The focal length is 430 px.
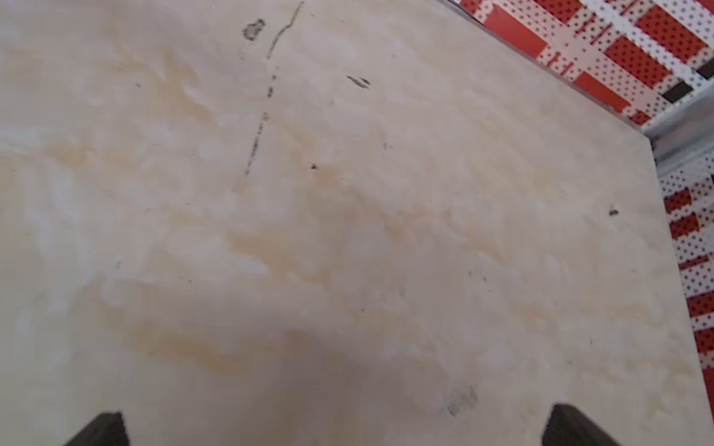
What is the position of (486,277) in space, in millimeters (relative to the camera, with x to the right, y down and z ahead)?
(78, 30, 271)

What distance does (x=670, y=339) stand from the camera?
1.077 feet

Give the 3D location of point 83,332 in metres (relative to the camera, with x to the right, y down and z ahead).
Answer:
(-0.106, 0.039, 0.163)

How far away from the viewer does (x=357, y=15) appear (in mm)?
318

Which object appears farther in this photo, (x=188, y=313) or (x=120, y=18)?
(x=120, y=18)

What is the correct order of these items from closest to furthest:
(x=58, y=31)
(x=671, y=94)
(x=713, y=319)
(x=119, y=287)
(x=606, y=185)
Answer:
(x=119, y=287) → (x=58, y=31) → (x=606, y=185) → (x=713, y=319) → (x=671, y=94)

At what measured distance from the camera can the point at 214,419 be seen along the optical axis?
0.569 feet

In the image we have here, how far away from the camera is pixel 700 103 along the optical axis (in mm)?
449

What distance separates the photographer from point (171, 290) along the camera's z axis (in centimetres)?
18.4

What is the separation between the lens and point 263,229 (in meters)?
0.215

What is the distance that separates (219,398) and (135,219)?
8.1 centimetres

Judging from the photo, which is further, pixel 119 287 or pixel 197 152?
pixel 197 152

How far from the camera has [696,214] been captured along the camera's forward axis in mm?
447

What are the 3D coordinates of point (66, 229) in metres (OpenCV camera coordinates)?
(-0.121, 0.002, 0.174)

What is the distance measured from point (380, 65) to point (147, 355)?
0.230 metres

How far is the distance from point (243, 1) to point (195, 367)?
0.700ft

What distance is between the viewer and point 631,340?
30.8cm

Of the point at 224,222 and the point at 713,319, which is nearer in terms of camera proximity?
the point at 224,222

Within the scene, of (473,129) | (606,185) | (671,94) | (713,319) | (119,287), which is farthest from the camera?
(671,94)

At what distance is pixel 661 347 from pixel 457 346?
176 mm

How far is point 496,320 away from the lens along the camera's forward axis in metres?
0.262

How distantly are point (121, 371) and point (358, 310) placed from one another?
0.356ft

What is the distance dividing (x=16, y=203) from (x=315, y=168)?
0.140 metres
